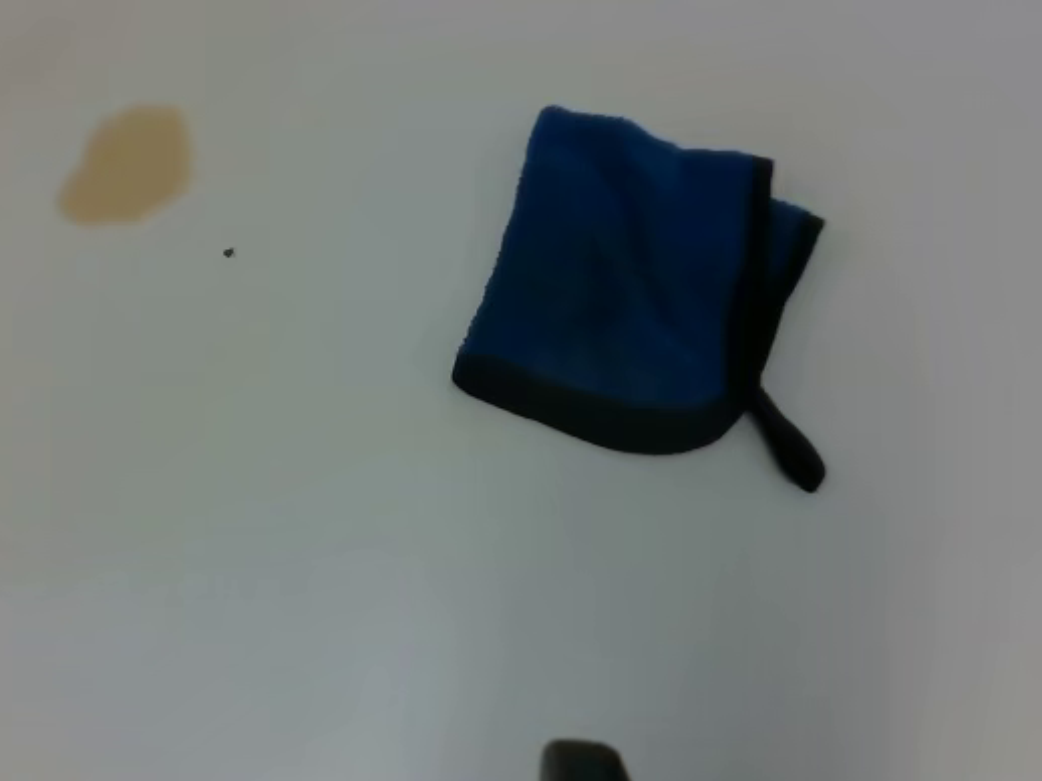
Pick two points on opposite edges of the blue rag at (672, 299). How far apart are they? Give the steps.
Actual span ≈ 12.1 cm
Opposite edges: (630, 451), (714, 151)
Apparent span = √((714 − 630)² + (451 − 151)²) = 312 px
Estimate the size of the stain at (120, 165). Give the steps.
Actual span ≈ 4.4 cm
Opposite edges: (79, 165), (190, 165)
Apparent span = 190 − 79 = 111 px
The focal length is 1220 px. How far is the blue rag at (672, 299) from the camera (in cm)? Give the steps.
Distance = focal length × actual span / apparent span = 1220 × 12.1 / 312 = 47.3 cm
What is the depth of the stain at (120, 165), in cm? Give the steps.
Distance = focal length × actual span / apparent span = 1220 × 4.4 / 111 = 48.4 cm
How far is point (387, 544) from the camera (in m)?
0.435
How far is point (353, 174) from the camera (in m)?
0.482
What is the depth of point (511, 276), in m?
0.452
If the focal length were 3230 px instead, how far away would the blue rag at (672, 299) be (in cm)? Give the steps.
Distance = focal length × actual span / apparent span = 3230 × 12.1 / 312 = 125.3 cm
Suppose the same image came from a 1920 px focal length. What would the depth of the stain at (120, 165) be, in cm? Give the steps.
Distance = focal length × actual span / apparent span = 1920 × 4.4 / 111 = 76.1 cm
